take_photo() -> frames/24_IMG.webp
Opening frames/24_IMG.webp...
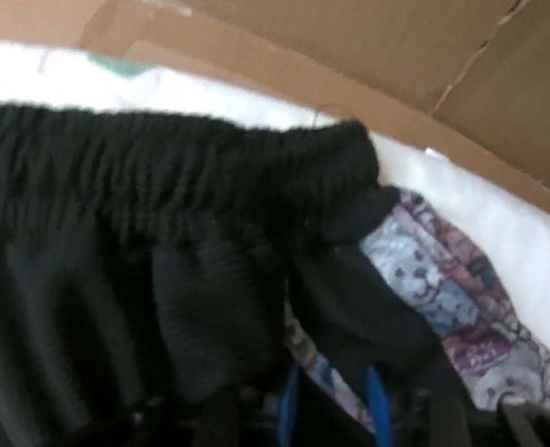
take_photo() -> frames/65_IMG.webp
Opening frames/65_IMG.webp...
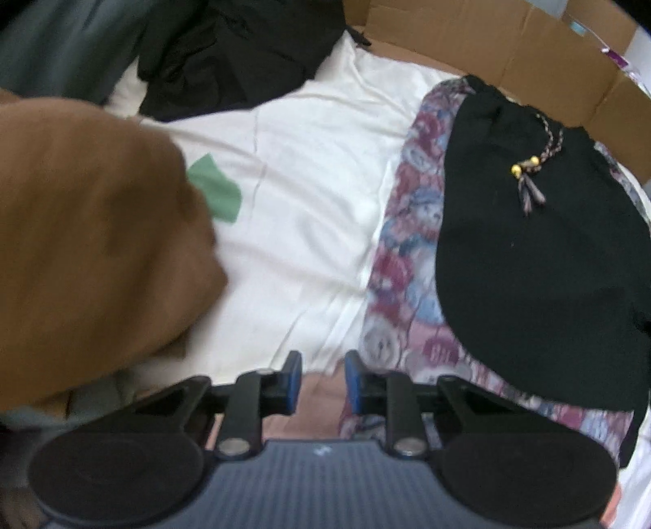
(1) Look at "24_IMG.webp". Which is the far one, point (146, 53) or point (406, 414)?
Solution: point (146, 53)
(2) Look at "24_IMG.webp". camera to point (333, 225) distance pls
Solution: approx. 14.9 cm
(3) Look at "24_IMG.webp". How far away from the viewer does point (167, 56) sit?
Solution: approx. 21.6 cm
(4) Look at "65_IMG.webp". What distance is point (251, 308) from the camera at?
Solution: approx. 19.6 cm
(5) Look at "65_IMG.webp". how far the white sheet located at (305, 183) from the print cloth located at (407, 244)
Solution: approx. 9.6 cm
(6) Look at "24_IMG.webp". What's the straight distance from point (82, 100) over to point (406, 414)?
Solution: approx. 18.5 cm
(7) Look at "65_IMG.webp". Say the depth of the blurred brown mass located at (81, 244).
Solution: approx. 10.9 cm
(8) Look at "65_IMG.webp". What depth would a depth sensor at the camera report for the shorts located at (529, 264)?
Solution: approx. 22.5 cm
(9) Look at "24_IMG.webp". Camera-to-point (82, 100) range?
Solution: approx. 17.7 cm
